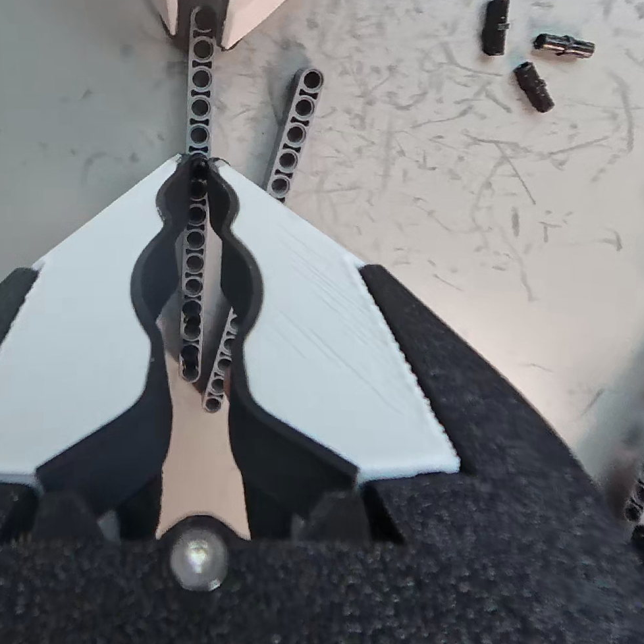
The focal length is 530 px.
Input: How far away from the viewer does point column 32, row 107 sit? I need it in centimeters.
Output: It's about 13.2 cm away.
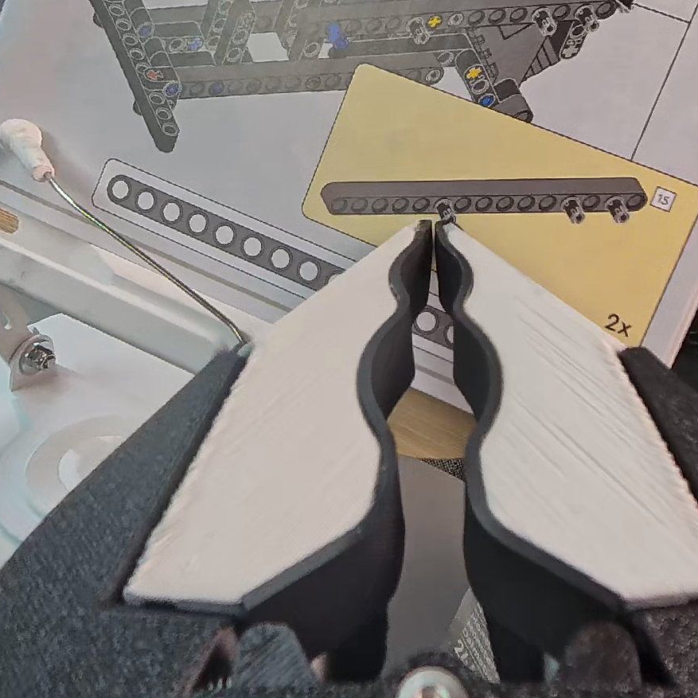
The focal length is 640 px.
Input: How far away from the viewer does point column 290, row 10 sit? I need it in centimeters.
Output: It's about 15.5 cm away.
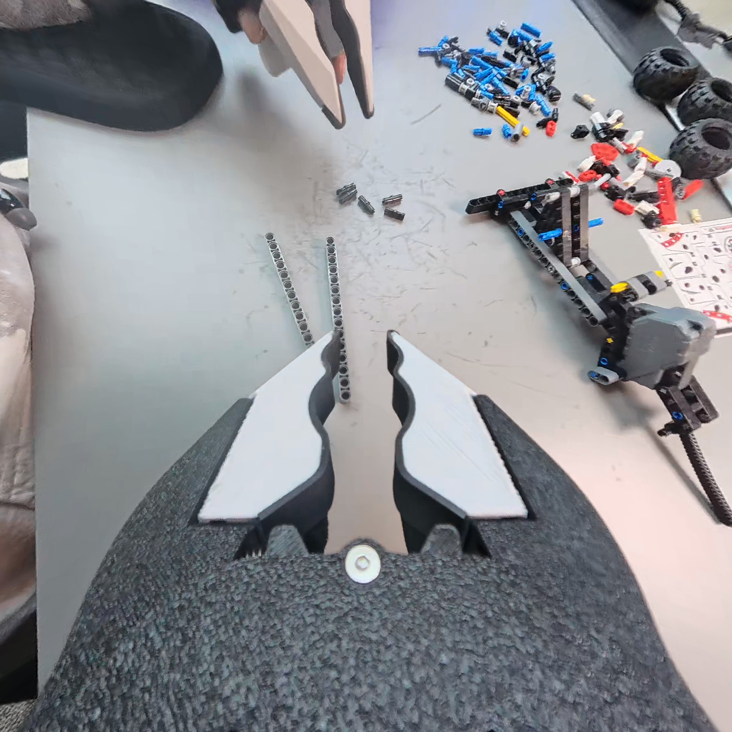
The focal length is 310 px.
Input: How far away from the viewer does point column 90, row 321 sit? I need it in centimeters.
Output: It's about 18.6 cm away.
